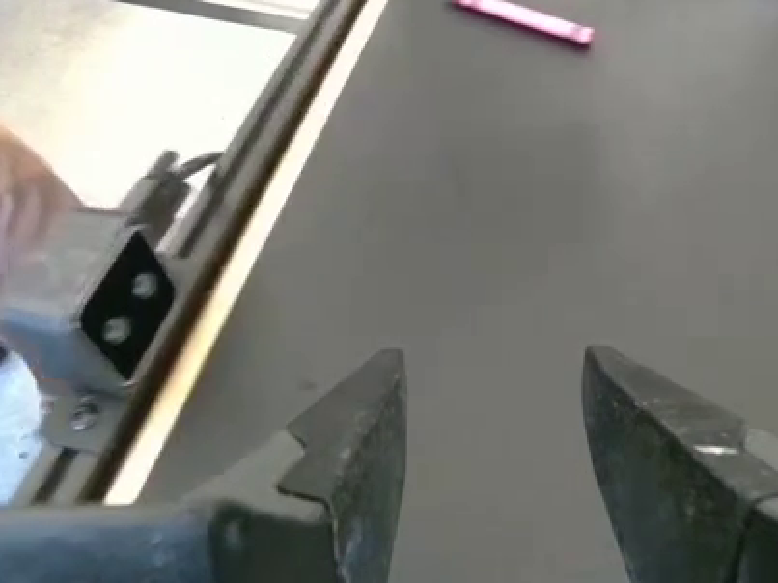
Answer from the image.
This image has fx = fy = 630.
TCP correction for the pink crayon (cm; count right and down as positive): (3.5, -7.3)
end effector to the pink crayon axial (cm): 29.4
